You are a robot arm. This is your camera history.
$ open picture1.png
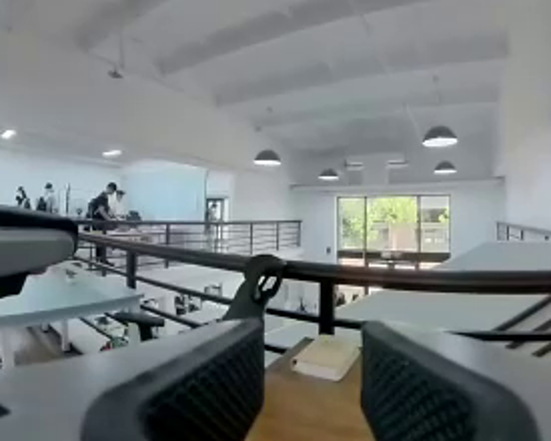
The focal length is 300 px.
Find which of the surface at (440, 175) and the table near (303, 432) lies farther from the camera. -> The surface at (440, 175)
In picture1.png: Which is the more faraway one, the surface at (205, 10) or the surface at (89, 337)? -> The surface at (205, 10)
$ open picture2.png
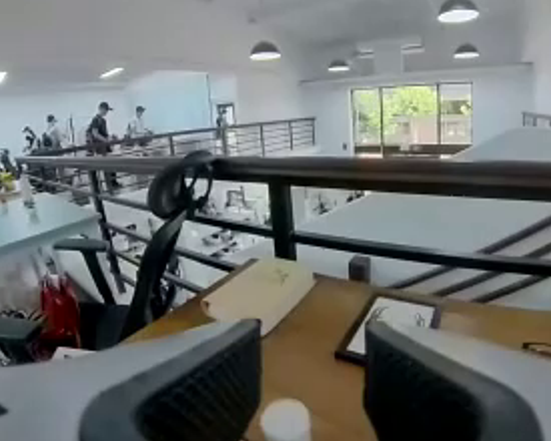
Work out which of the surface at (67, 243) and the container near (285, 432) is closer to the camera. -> The container near (285, 432)
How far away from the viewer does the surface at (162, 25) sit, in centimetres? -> 441cm
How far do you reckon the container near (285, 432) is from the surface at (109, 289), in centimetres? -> 118cm
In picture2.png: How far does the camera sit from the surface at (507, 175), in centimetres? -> 50cm
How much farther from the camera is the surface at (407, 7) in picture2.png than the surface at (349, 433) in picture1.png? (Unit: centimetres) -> 374cm
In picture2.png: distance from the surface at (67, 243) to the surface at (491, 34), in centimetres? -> 689cm
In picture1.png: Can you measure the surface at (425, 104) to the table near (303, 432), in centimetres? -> 563cm
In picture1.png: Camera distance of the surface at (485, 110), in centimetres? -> 484cm
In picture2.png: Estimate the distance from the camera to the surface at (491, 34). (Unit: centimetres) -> 427cm
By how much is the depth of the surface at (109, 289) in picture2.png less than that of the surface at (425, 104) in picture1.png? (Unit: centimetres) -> 361cm
